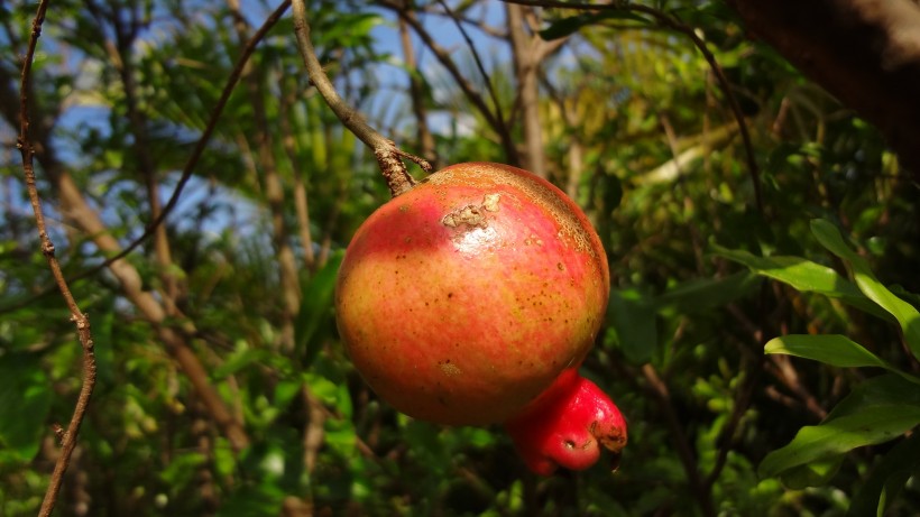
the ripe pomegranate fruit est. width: 8 cm
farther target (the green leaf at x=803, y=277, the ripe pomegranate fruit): the green leaf
